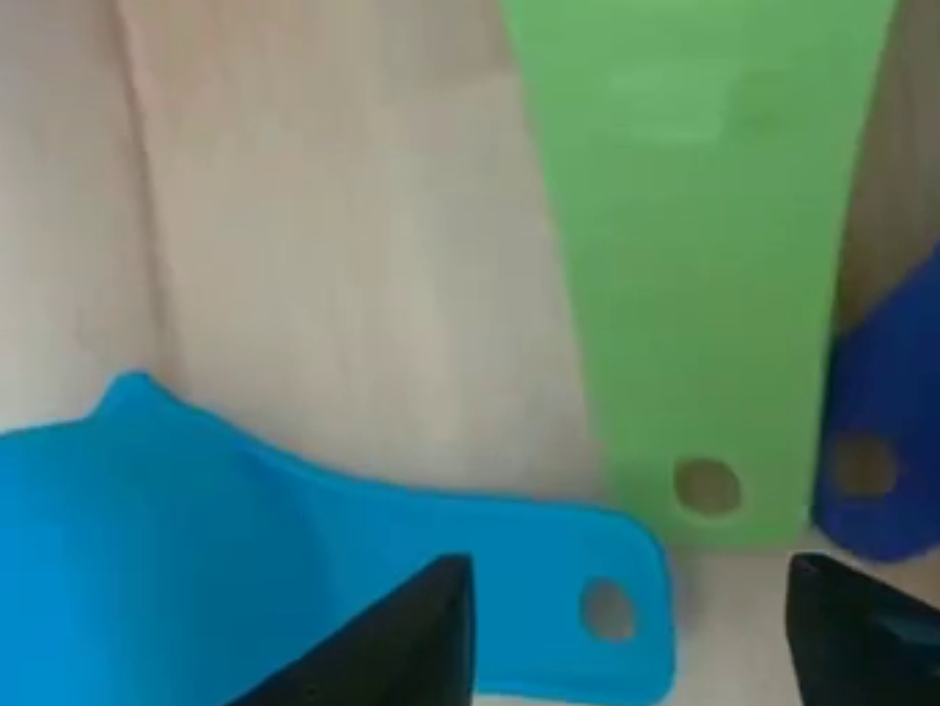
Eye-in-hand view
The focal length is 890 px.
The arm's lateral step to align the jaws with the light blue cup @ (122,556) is 76 mm left.
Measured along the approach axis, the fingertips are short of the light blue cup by 21 mm.
